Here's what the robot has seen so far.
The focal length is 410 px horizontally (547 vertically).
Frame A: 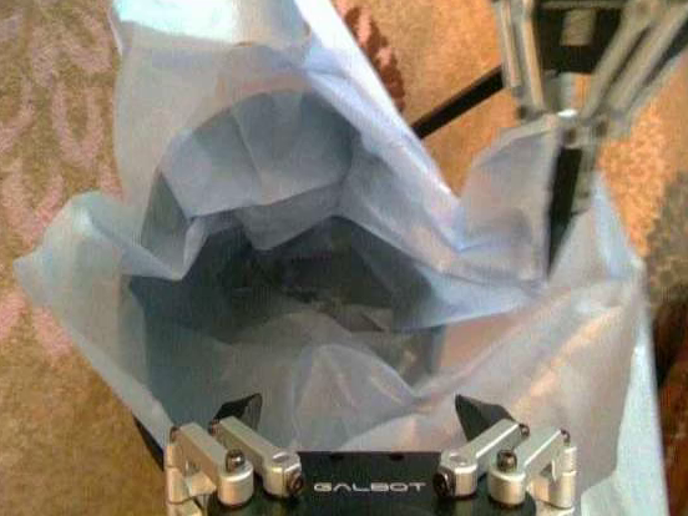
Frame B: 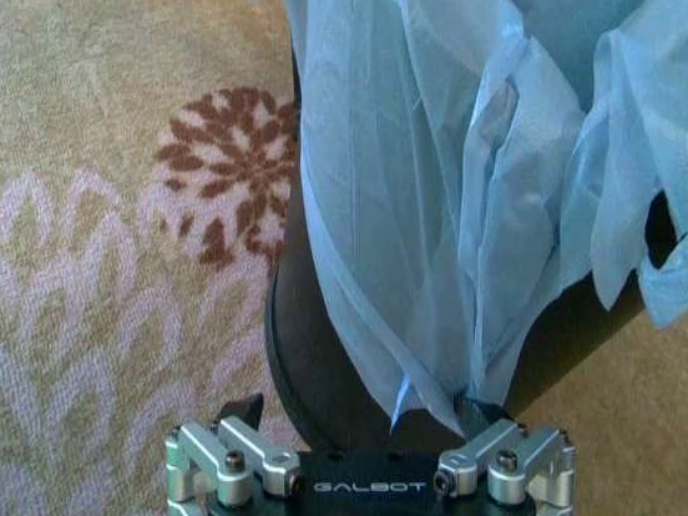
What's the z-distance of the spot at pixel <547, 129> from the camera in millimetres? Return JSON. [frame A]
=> {"result_mm": 189}
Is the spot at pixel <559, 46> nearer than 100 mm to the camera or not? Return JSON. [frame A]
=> {"result": false}
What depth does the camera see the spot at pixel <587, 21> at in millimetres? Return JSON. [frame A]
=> {"result_mm": 181}
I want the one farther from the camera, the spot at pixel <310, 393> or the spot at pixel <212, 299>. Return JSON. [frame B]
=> {"result": "spot at pixel <212, 299>"}
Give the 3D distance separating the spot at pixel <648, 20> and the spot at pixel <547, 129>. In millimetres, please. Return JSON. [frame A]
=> {"result_mm": 45}
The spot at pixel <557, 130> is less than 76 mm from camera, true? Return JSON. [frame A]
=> {"result": false}
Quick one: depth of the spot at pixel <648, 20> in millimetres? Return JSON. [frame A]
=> {"result_mm": 158}
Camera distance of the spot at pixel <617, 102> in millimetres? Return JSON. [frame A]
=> {"result_mm": 176}
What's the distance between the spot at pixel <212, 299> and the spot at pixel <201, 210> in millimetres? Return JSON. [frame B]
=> {"result_mm": 80}
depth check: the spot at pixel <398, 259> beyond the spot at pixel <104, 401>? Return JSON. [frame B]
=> {"result": false}
